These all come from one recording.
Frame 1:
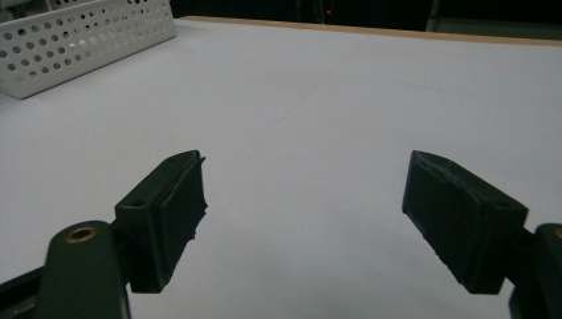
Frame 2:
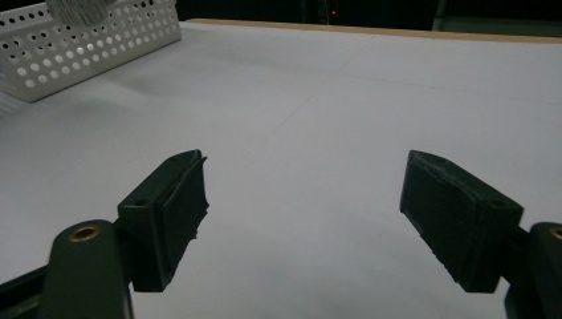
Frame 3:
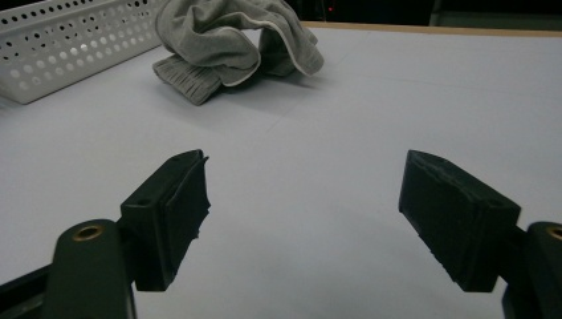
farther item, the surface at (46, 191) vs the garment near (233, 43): garment near (233, 43)
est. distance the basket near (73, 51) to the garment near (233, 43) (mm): 262
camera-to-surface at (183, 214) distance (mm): 77
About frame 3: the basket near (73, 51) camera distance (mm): 385
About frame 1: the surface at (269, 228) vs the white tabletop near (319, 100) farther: white tabletop near (319, 100)
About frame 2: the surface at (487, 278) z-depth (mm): 72
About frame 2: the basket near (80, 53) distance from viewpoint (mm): 389
